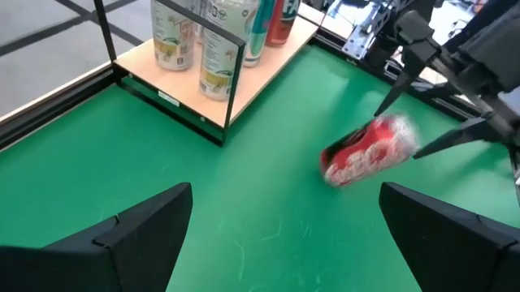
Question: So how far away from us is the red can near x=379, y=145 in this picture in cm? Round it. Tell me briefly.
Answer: Roughly 31 centimetres from the viewpoint.

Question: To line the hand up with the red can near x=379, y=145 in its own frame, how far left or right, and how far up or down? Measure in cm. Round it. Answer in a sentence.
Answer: It's 13 centimetres to the right and 5 centimetres down in the gripper's frame.

